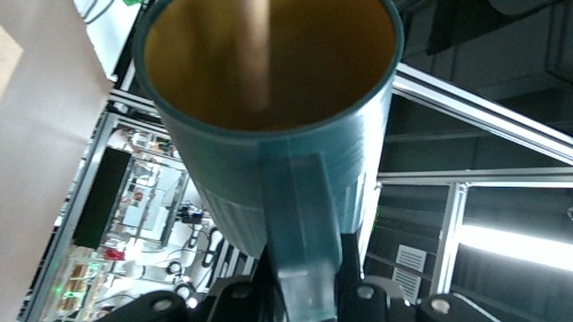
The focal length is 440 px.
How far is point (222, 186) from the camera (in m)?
0.13
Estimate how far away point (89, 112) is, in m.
1.43
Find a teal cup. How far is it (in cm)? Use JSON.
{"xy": [284, 172], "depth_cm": 11.6}
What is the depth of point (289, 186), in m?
0.11
